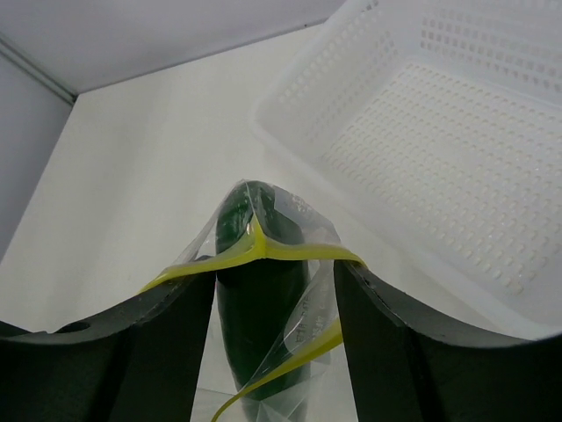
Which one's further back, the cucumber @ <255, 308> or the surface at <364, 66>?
The surface at <364, 66> is more distant.
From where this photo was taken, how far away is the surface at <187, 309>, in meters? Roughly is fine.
It's 0.11 meters away.
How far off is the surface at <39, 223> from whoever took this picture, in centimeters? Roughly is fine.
It's roughly 64 centimeters from the lens.
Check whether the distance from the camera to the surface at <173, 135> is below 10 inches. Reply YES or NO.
NO.
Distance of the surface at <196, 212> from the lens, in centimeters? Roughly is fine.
Depth: 49 centimeters.
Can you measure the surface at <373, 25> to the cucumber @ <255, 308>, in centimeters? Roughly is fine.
39 centimeters
